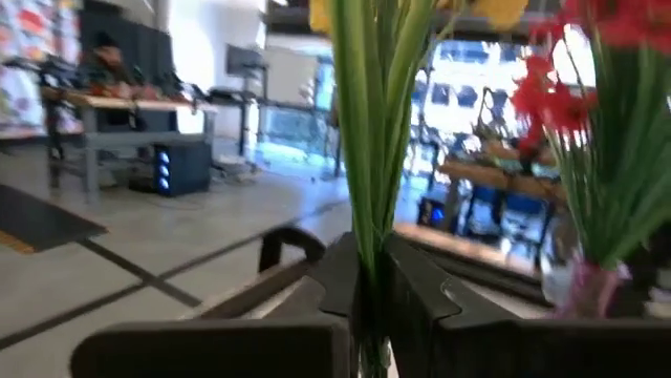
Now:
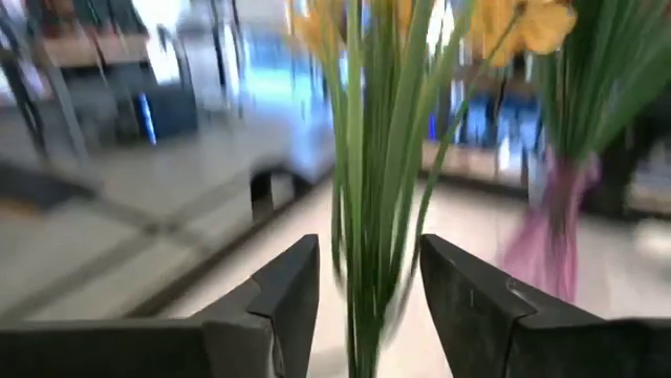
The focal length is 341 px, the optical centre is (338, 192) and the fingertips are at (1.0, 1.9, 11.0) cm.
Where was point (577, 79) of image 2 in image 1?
[603, 177]
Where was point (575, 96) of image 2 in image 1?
[604, 194]
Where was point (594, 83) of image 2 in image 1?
[621, 183]
